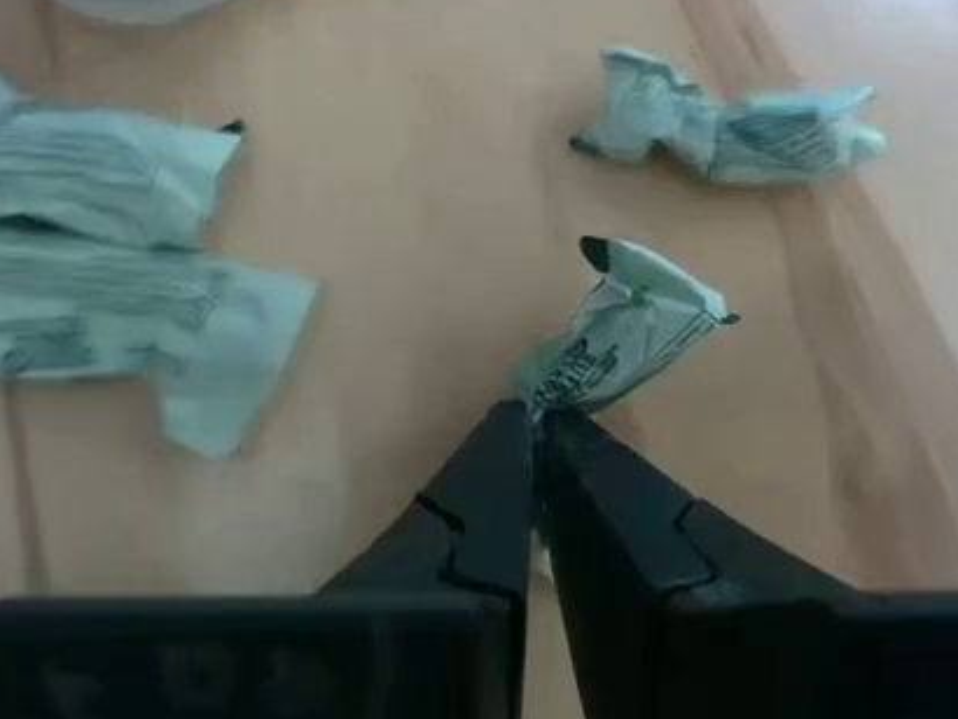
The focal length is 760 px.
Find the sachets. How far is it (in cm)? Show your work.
Pixel: (636, 339)
Edges: (515, 373), (678, 268)
Size in the image = sqrt((678 - 515)^2 + (373 - 268)^2) = 194 px
Actual size ≈ 2.8 cm
Depth = focal length * actual size / size in the image = 760 * 2.8 / 194 = 11.0 cm
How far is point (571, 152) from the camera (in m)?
0.13
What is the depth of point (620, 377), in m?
0.10
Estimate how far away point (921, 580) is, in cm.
11.2
